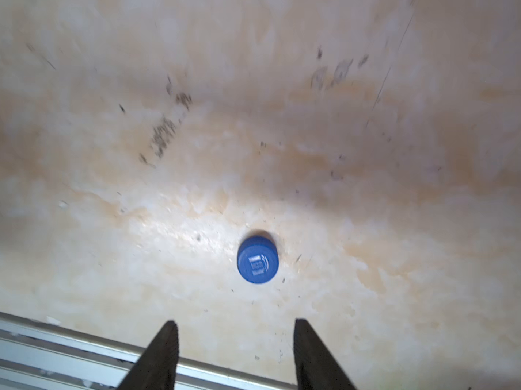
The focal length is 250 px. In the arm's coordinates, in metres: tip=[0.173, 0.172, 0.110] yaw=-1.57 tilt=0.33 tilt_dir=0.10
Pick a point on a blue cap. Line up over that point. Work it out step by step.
Blue cap: at (257, 265)
Where the gripper would land: (242, 255)
Offset right in the image ≈ 0.011 m
Offset up in the image ≈ -0.007 m
Image right, in the arm's axes = (cos(yaw), sin(yaw)) = (cos(-1.57), sin(-1.57)) = (0.001, -1.000)
Image up, in the arm's axes = (-sin(yaw), cos(yaw)) = (1.000, 0.001)
Move = offset right × image right + offset up × image up = 0.011 × (0.001, -1.000) + (-0.007) × (1.000, 0.001) = (-0.007, -0.011) m
Target = tip + move = (0.173, 0.172) + (-0.007, -0.011) = (0.166, 0.161) m
Length of the move = √((-0.007)² + (-0.011)²) = 0.013 m
Lined up before moving (within 0.02 m)? 0.013 < 0.02, so yes
